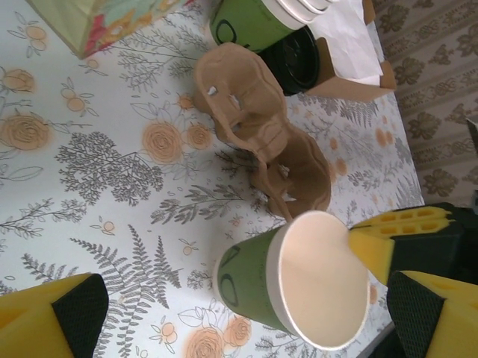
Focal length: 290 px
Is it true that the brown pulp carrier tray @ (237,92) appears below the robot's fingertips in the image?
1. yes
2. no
2.
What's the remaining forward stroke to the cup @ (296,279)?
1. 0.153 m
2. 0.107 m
2.
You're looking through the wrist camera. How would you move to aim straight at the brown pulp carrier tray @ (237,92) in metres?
0.007 m left, then 0.015 m up
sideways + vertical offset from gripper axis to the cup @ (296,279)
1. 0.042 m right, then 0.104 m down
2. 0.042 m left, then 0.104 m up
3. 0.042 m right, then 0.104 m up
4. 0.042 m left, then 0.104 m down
1.
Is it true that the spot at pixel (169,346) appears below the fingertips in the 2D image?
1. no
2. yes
2.
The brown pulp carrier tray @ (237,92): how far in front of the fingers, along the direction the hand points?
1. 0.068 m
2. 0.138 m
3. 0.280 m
3.
